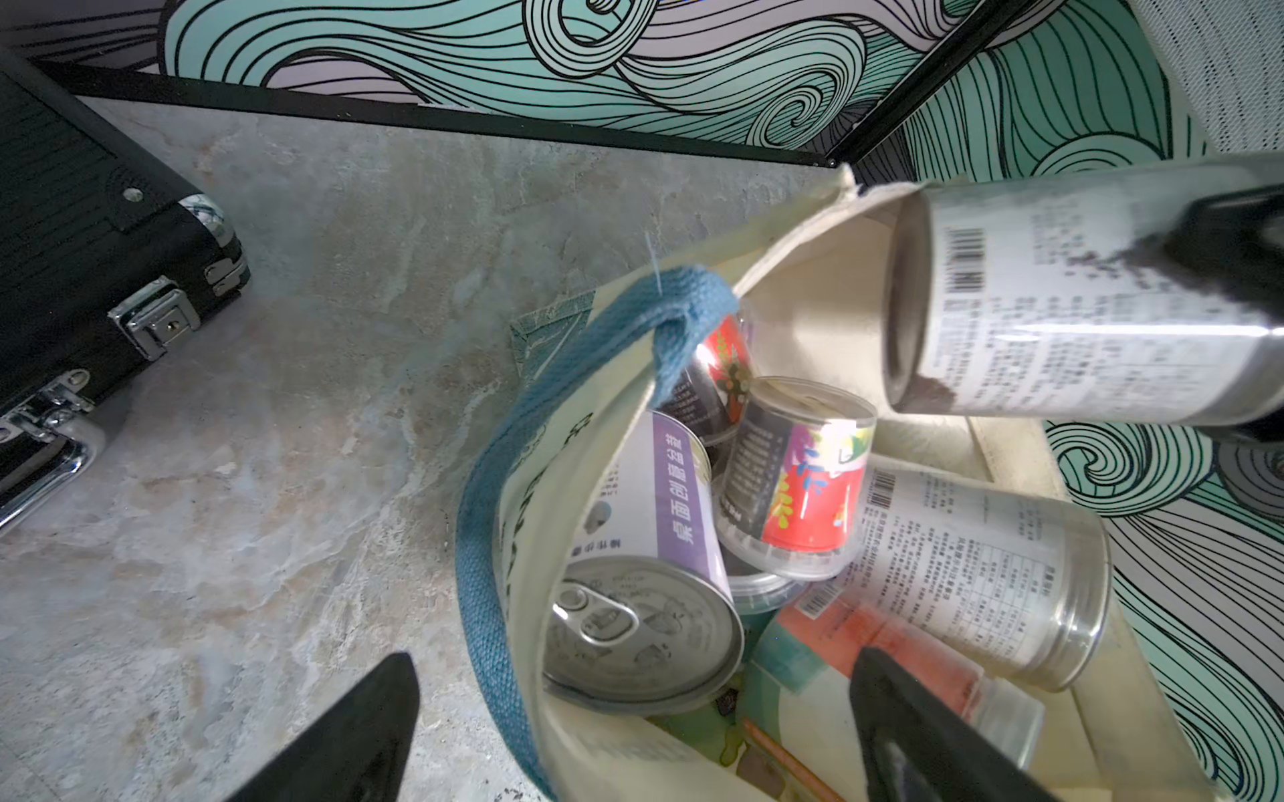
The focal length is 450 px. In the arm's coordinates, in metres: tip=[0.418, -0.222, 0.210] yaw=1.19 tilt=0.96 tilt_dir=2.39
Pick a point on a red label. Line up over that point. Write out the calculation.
Red label: pixel (800, 479)
Spot straight below the gripper: (476, 631)
Offset right in the picture ≈ 0.093 m
Offset up in the picture ≈ 0.056 m
Picture right, in the arm's axes = (cos(yaw), sin(yaw)) = (cos(1.19), sin(1.19)) = (0.372, 0.928)
Picture up, in the arm's axes = (-sin(yaw), cos(yaw)) = (-0.928, 0.372)
Move = offset right × picture right + offset up × picture up = 0.093 × (0.372, 0.928) + 0.056 × (-0.928, 0.372) = (-0.017, 0.107) m
Goal = tip + move = (0.418, -0.222) + (-0.017, 0.107) = (0.401, -0.115) m
Distance to move = √((-0.017)² + 0.107²) = 0.108 m
Lined up already (within 0.02 m)? 0.108 ≥ 0.02, so no
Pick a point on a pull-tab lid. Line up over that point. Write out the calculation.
Pull-tab lid: pixel (647, 626)
Spot straight below the gripper: (476, 631)
Offset right in the picture ≈ 0.028 m
Offset up in the picture ≈ 0.006 m
Picture right, in the arm's axes = (cos(yaw), sin(yaw)) = (cos(1.19), sin(1.19)) = (0.372, 0.928)
Picture up, in the arm's axes = (-sin(yaw), cos(yaw)) = (-0.928, 0.372)
Move = offset right × picture right + offset up × picture up = 0.028 × (0.372, 0.928) + 0.006 × (-0.928, 0.372) = (0.005, 0.028) m
Goal = tip + move = (0.418, -0.222) + (0.005, 0.028) = (0.423, -0.194) m
Distance to move = √(0.005² + 0.028²) = 0.028 m
Lined up already (within 0.02 m)? 0.028 ≥ 0.02, so no
